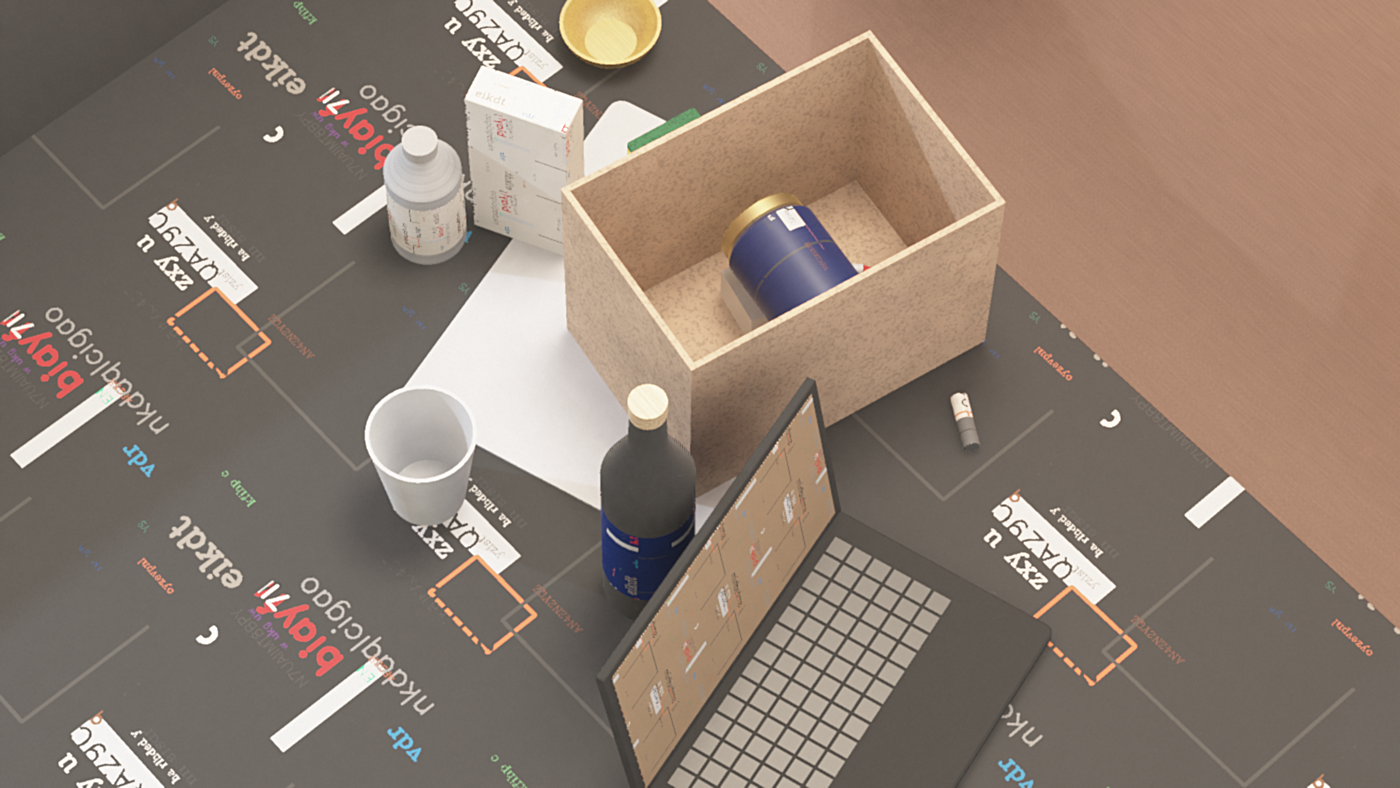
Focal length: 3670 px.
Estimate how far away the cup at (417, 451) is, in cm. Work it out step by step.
Physical size ≈ 11.4 cm
Edge pixels: (405, 519), (430, 386)
Size in pixels = √((430 - 405)² + (519 - 386)²) = 135 px
Distance = focal length · physical size / size in pixels = 3670 · 11.4 / 135 = 309.9 cm
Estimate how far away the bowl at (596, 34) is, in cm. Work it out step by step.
Physical size ≈ 8.6 cm
Edge pixels: (562, 34), (658, 34)
Size in pixels = 658 - 562 = 96 px
Distance = focal length · physical size / size in pixels = 3670 · 8.6 / 96 = 328.8 cm
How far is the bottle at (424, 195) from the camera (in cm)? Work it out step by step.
Physical size ≈ 6.5 cm
Edge pixels: (387, 199), (463, 191)
Size in pixels = √((463 - 387)² + (199 - 191)²) = 76 px
Distance = focal length · physical size / size in pixels = 3670 · 6.5 / 76 = 313.9 cm
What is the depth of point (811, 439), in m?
2.957
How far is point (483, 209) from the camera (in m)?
3.192
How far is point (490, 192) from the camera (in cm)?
316.3
